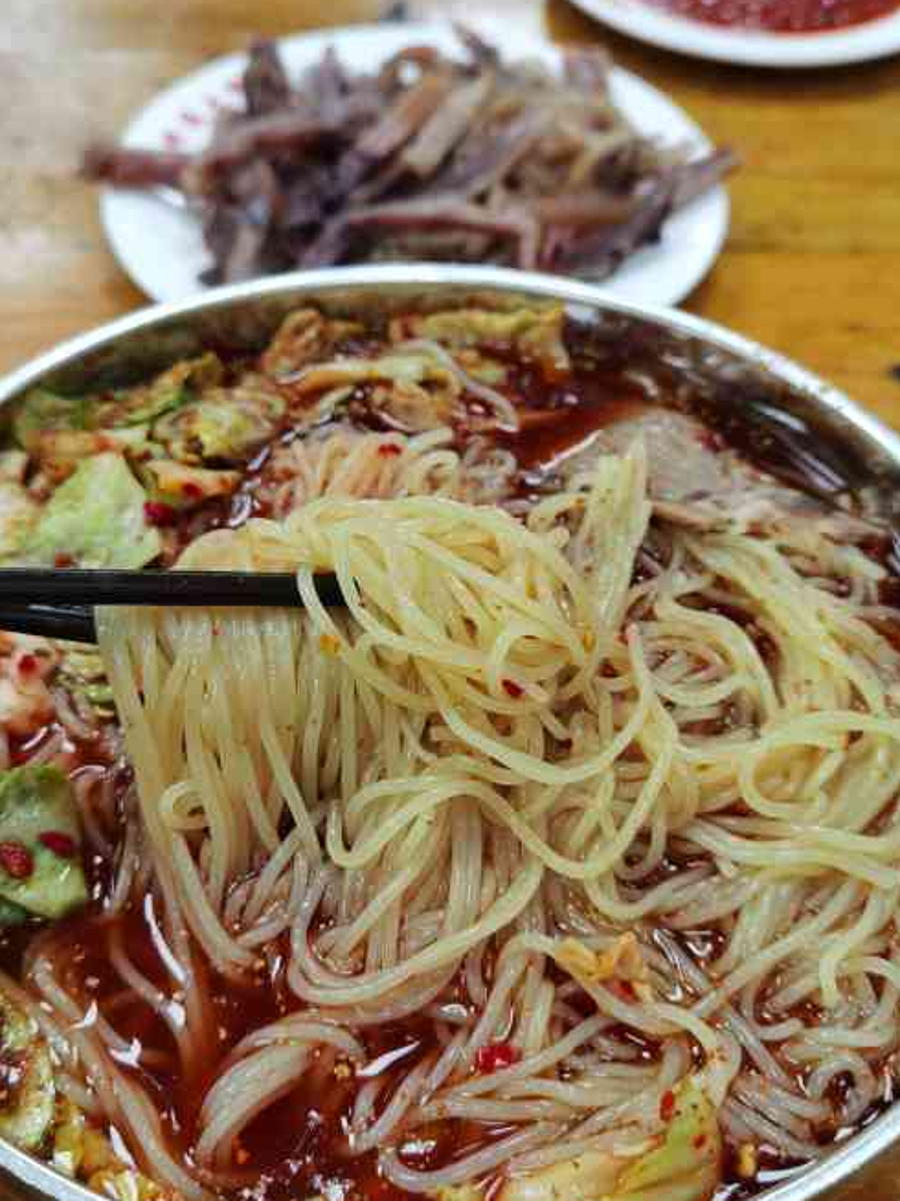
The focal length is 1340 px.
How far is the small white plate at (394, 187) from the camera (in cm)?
43.9
